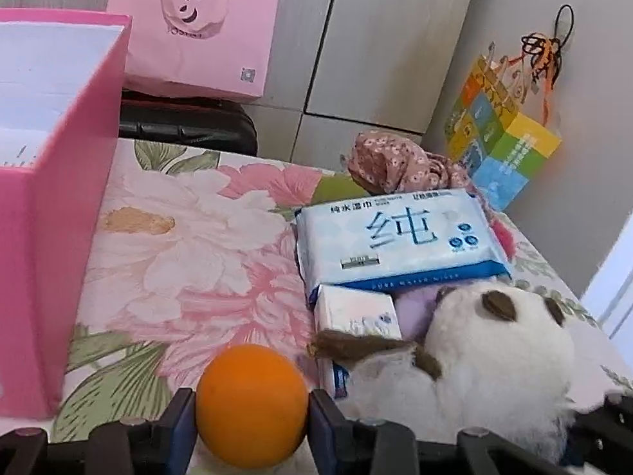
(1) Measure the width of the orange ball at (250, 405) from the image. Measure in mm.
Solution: 32 mm.
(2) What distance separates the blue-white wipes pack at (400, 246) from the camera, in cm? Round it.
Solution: 26 cm.
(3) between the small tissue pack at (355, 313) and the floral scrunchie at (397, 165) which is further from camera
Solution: The floral scrunchie.
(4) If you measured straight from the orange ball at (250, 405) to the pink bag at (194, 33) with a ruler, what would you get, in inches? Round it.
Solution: 31 in.
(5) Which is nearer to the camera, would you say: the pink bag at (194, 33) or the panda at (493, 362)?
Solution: The panda.
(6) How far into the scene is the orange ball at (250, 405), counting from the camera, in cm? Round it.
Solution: 13 cm.
